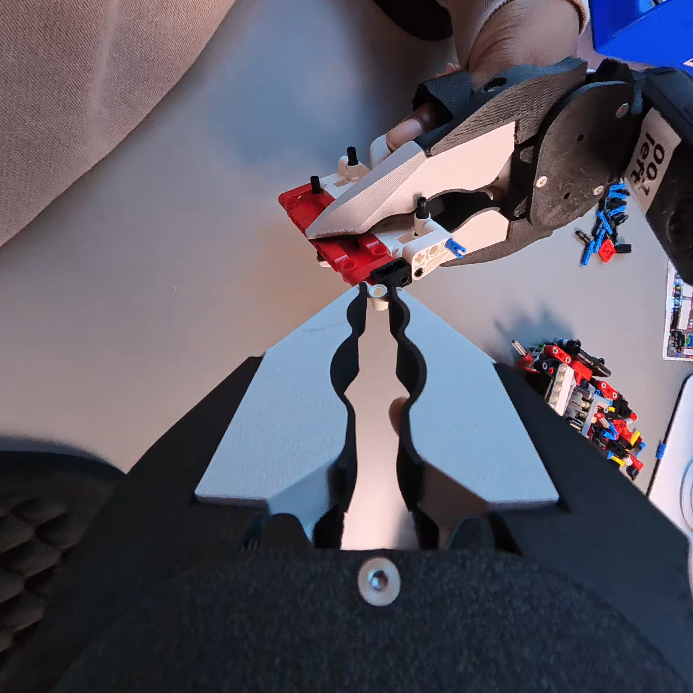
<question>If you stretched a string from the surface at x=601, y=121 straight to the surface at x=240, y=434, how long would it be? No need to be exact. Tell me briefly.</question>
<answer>About 19 centimeters.</answer>
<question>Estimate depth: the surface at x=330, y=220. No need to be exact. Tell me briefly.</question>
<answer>The surface at x=330, y=220 sits about 17 centimeters away.</answer>
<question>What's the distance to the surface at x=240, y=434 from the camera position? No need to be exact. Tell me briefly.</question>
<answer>About 8 centimeters.</answer>
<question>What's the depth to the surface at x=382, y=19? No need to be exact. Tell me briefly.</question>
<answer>Roughly 24 centimeters.</answer>
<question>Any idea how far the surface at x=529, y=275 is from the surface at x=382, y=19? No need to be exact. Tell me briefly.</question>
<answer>Looks like 22 centimeters.</answer>
